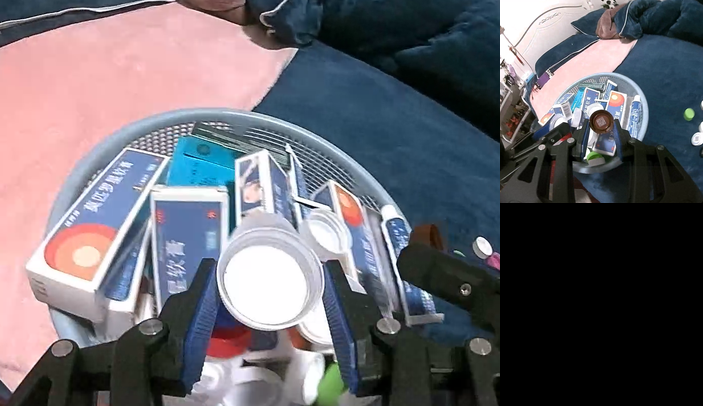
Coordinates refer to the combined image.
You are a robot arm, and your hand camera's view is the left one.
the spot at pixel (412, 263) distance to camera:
12.1 centimetres
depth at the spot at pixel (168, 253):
14.3 centimetres
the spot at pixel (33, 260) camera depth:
11.2 centimetres
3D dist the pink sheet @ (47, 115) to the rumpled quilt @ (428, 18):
78.6 centimetres
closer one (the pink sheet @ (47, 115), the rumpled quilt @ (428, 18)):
The pink sheet
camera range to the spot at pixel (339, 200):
21.5 centimetres
